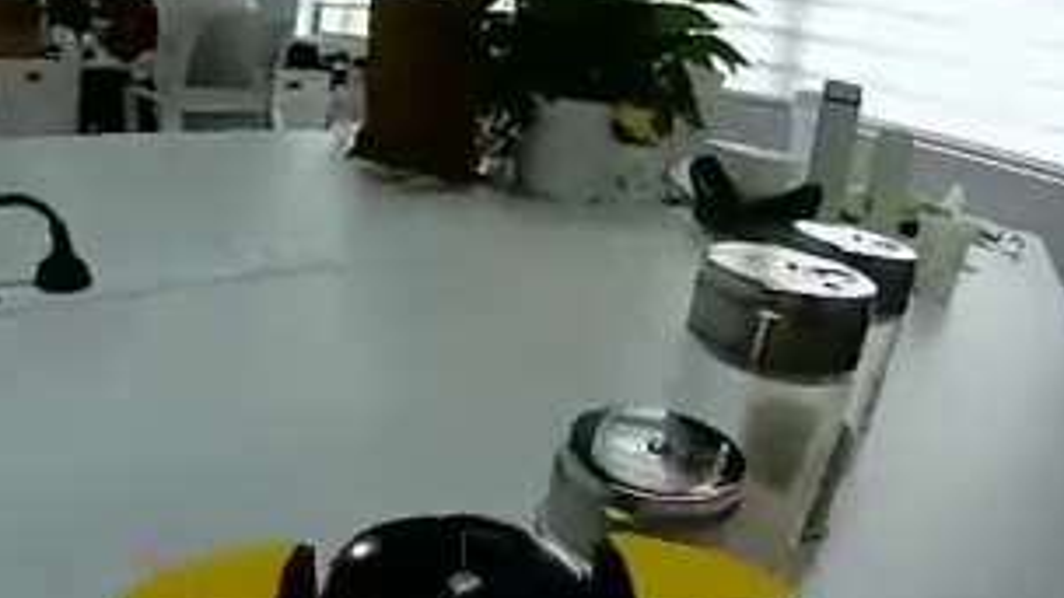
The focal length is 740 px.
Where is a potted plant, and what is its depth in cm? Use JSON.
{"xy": [596, 29], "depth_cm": 86.4}
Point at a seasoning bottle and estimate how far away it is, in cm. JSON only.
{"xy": [775, 316], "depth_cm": 17.4}
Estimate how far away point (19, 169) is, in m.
0.69
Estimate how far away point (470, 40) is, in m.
0.90
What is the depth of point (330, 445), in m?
0.30
